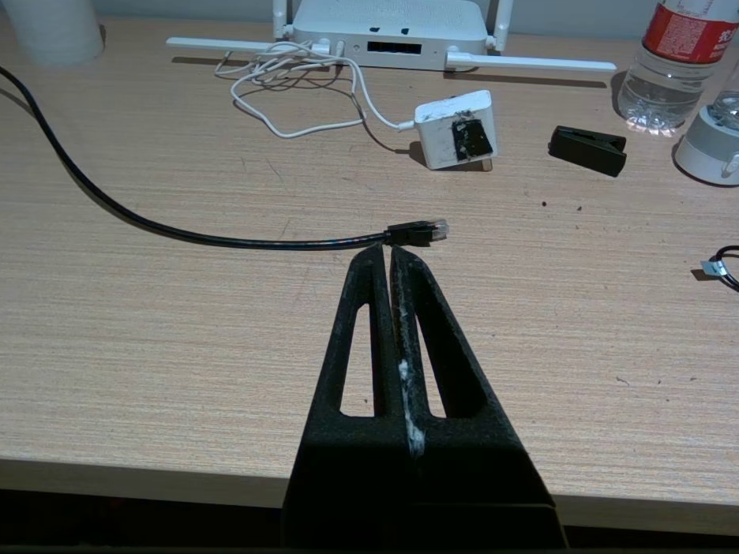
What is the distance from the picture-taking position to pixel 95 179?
0.427 meters

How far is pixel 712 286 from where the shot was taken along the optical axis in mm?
377

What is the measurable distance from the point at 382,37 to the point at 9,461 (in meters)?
0.533

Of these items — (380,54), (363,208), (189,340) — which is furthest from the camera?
(380,54)

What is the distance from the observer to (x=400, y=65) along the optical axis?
0.600 metres

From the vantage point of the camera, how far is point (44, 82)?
1.777ft

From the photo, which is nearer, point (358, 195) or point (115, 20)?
point (358, 195)

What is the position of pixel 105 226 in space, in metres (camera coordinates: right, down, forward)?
(-0.204, -0.039, 0.384)

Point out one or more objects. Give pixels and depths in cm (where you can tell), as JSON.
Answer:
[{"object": "white adapter", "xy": [455, 129], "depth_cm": 43.1}, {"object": "clear clip connector", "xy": [418, 231]}, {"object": "router", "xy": [392, 28], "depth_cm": 59.6}]

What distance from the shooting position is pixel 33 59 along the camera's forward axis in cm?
57.3

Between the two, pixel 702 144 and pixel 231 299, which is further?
pixel 702 144

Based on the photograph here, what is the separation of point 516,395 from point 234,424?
6.19 inches

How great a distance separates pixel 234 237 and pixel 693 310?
325mm

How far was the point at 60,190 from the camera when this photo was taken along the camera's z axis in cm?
41.6

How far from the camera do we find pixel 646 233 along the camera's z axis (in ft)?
1.379

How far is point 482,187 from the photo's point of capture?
455mm

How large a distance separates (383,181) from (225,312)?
0.195 meters

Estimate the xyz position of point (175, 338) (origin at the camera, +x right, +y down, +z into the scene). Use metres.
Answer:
(-0.119, 0.038, 0.309)
